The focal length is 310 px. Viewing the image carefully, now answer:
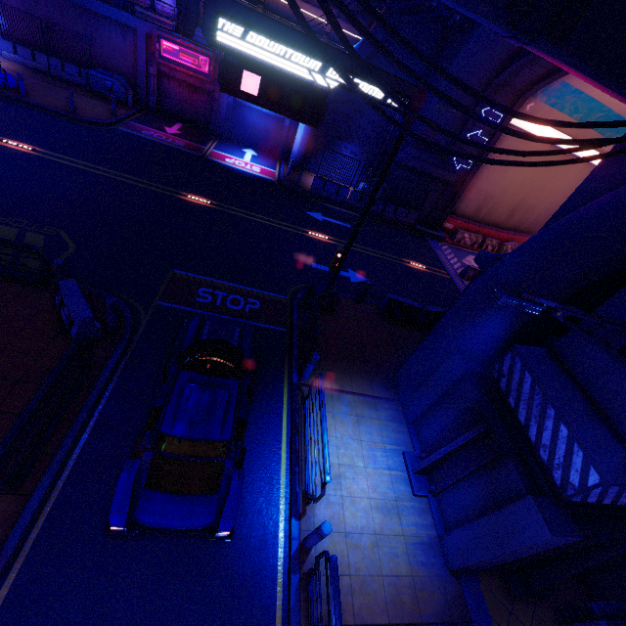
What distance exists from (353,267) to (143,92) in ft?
64.3

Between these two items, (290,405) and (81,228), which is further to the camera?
(81,228)

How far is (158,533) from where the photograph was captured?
5.75 m

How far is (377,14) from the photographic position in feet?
16.1

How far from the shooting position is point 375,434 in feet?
28.4

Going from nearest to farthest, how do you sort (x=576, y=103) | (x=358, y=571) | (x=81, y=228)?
(x=358, y=571) → (x=81, y=228) → (x=576, y=103)

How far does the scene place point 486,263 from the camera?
1059 cm

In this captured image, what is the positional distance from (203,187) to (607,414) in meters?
17.6

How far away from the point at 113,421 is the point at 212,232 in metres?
8.98

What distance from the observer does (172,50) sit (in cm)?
1991

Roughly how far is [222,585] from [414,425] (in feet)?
19.8

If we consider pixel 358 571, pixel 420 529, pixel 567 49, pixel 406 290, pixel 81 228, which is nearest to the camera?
pixel 567 49

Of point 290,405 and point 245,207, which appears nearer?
point 290,405

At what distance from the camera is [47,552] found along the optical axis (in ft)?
16.8

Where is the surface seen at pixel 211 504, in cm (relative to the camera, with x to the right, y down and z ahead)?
(-169, 319, 523)

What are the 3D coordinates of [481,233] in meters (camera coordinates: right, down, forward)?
(13.48, -6.37, 25.02)

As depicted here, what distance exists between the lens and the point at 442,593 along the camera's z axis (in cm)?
642

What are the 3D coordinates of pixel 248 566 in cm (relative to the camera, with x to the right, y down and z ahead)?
(-120, 474, 584)

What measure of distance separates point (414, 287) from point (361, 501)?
11480 mm

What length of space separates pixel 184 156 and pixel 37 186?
8.54 m

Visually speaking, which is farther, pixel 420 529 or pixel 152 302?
pixel 152 302

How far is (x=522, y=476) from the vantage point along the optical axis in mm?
5934

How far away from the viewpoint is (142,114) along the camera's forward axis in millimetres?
21203
